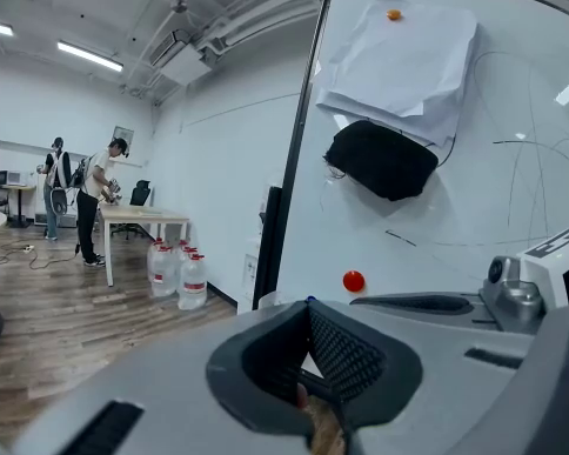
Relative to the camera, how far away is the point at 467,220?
0.152m

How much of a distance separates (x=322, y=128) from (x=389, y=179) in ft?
0.486

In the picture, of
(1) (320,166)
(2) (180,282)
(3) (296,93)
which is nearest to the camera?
(1) (320,166)

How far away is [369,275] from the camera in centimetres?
22.1

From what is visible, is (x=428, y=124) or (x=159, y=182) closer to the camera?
(x=428, y=124)

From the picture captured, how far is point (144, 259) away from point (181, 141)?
74.28 inches

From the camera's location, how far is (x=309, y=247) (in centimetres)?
27.0

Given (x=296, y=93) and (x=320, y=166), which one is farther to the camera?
(x=296, y=93)

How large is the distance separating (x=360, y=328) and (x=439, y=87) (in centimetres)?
29.2

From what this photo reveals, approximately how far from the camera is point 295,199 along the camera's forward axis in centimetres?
28.2

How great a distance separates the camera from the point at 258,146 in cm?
155.7

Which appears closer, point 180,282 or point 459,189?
point 459,189

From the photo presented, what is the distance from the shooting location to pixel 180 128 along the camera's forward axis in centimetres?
253.2

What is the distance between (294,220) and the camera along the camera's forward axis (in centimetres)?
28.4

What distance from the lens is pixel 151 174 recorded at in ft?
10.442

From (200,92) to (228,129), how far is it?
133.5 cm

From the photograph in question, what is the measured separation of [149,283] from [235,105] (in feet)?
7.527

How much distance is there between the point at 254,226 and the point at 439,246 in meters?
1.465

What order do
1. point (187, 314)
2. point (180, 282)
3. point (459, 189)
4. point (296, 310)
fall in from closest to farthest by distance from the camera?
point (296, 310), point (459, 189), point (187, 314), point (180, 282)

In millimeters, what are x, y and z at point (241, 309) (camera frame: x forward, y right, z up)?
(1354, -347, -656)

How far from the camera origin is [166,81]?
2557mm

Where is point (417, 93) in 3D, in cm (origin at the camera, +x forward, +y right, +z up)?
(16.1, 17.7, 18.1)

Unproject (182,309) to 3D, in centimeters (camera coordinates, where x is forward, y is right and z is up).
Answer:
(156.2, -99.5, -80.4)
